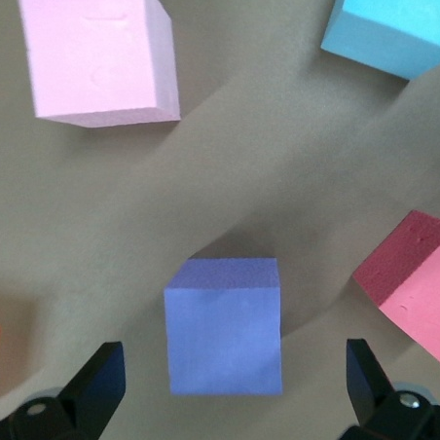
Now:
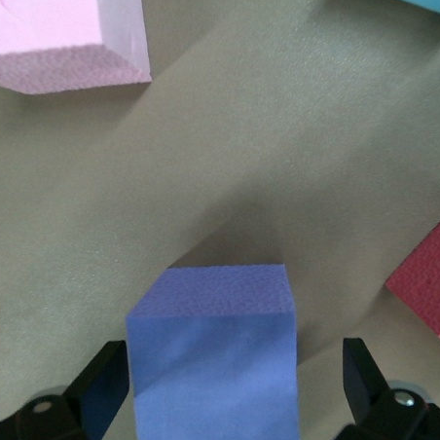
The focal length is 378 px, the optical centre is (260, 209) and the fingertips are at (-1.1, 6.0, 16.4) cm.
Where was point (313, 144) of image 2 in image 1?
[300, 169]
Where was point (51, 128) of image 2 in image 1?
[104, 153]
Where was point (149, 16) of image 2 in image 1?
[180, 73]
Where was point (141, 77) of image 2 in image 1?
[174, 118]
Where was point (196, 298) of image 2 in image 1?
[211, 278]
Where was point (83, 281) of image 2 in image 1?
[124, 267]
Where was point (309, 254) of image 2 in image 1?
[294, 251]
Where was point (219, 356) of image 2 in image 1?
[227, 317]
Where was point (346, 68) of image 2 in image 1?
[324, 113]
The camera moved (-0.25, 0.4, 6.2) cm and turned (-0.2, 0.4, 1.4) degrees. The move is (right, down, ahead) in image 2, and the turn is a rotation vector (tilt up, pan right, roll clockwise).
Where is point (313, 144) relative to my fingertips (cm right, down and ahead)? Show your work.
Match in image 1: (300, 169)
Lens distortion: small
Corrected for the turn = (300, 169) rotated by (0.2, -0.4, -1.4) degrees = (296, 167)
Disparity in y = 167 - 144 = 23 px
Pixels from centre = 167 - 209 = -42 px
Depth = (focal length * move down - pixels from centre * move ahead) / disparity = (378 * 0.4 - (-42) * 6.2) / 23 = (151.2 - (-260.4)) / 23 = 411.6 / 23 = 17.9 cm
Right of the camera = (x - centre x) * depth / focal length = (313 - 260) * 17.9 / 378 = 2.5 cm
Down from the camera = (y - centre y) * depth / focal length = (144 - 209) * 17.9 / 378 = -3.1 cm
From the fingertips = (right, down, depth) - fingertips = (2.5, -3.1, 17.9) - (-1.1, 6.0, 16.4) = (3.6, -9.1, 1.5) cm
Would closing now pinch that exact spot? no
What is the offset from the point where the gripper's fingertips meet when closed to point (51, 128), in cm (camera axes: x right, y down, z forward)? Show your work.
Match in image 1: (104, 153)
Lens distortion: small
Corrected for the turn = (104, 153) rotated by (0.2, -0.4, -1.4) degrees = (99, 155)
Disparity in x = 99 - 51 = 48 px
Pixels from centre = 99 - 260 = -161 px
Depth = (focal length * move right - pixels from centre * move ahead) / disparity = (378 * (-0.25) - (-161) * 6.2) / 48 = (-94.5 - (-998.2)) / 48 = 903.7 / 48 = 18.8 cm
Right of the camera = (x - centre x) * depth / focal length = (51 - 260) * 18.8 / 378 = -10.4 cm
Down from the camera = (y - centre y) * depth / focal length = (128 - 209) * 18.8 / 378 = -4.0 cm
From the fingertips = (right, down, depth) - fingertips = (-10.4, -4.0, 18.8) - (-1.1, 6.0, 16.4) = (-9.3, -10.0, 2.4) cm
Would closing now pinch that exact spot? no
